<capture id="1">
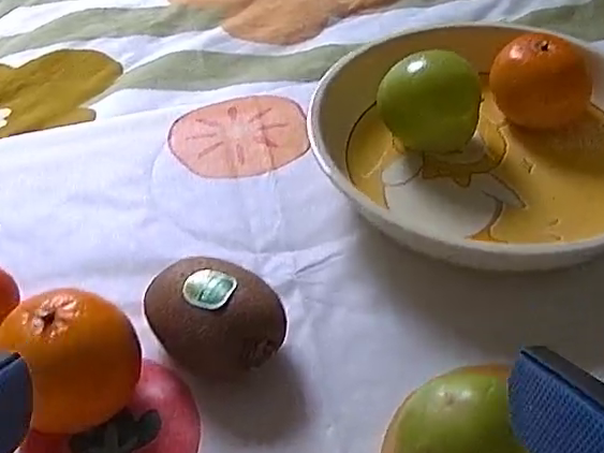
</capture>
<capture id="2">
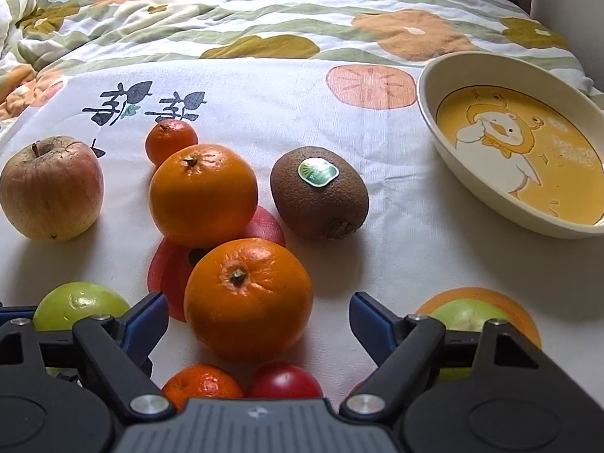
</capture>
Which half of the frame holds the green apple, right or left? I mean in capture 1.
right

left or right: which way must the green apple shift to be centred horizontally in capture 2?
right

